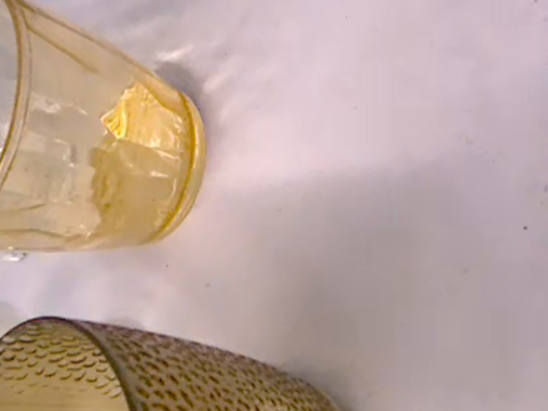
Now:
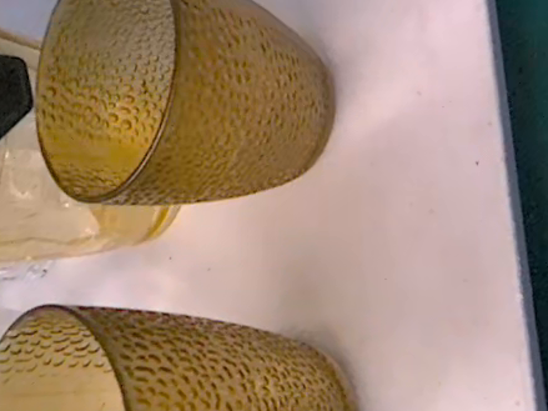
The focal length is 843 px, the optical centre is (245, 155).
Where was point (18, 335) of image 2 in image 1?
[14, 342]
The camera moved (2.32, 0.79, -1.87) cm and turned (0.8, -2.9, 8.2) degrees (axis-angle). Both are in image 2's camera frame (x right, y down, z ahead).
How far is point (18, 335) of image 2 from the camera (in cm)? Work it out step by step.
Match in image 1: (14, 342)
Lens distortion: small, but non-square pixels can throw off triangulation
Depth ≈ 23.5 cm
